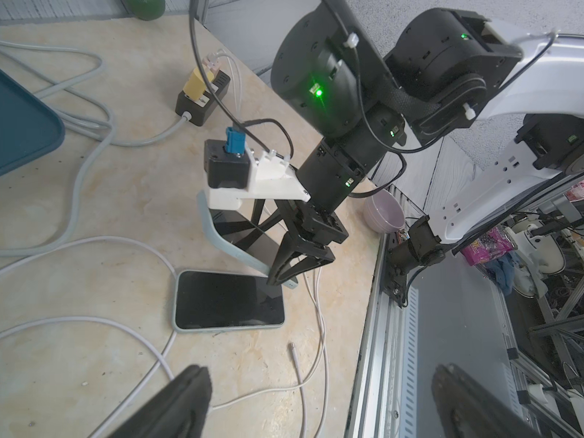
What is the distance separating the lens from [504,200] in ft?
1.201

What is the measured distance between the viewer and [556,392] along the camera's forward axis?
1.997ft

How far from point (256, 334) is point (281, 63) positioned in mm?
297

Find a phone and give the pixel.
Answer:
[235, 233]

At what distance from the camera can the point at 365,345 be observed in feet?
1.350

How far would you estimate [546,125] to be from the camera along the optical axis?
301mm

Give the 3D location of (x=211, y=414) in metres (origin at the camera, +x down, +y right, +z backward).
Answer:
(0.200, -0.086, -0.268)

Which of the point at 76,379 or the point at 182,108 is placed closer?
the point at 76,379

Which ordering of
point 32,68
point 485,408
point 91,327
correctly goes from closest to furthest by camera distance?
point 485,408 → point 91,327 → point 32,68

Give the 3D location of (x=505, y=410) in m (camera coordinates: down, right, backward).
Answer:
(0.048, 0.058, -0.059)

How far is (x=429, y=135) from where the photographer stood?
20.4 cm

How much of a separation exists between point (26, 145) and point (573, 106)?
0.589m

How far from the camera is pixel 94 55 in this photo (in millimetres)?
430

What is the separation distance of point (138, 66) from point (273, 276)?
0.443 m

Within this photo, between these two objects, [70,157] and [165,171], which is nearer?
[70,157]

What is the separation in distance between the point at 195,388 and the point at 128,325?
0.813ft

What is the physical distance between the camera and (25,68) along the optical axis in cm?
36.5

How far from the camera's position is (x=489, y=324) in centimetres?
65.6
